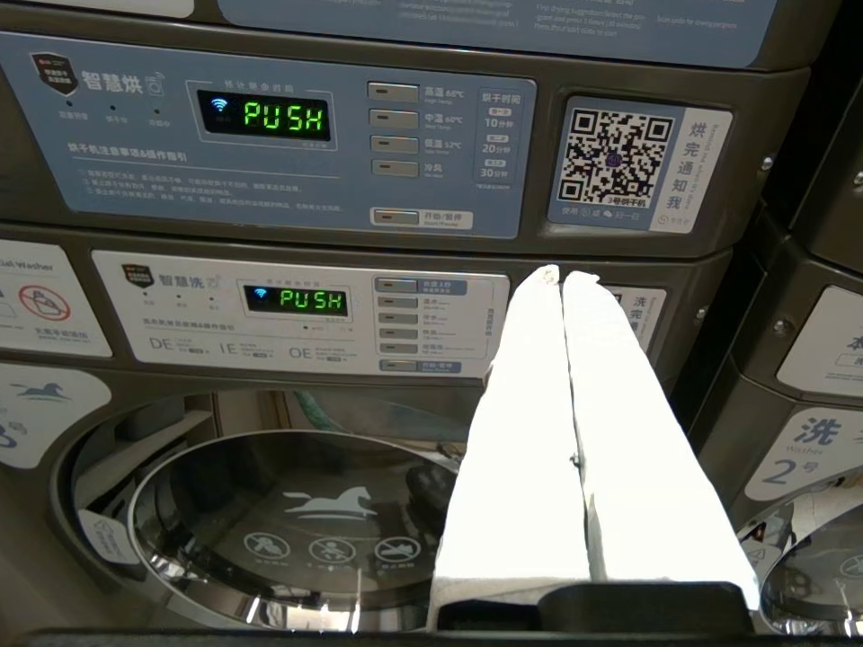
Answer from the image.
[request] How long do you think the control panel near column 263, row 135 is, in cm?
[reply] 28.0
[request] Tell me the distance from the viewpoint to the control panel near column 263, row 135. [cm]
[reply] 33.6
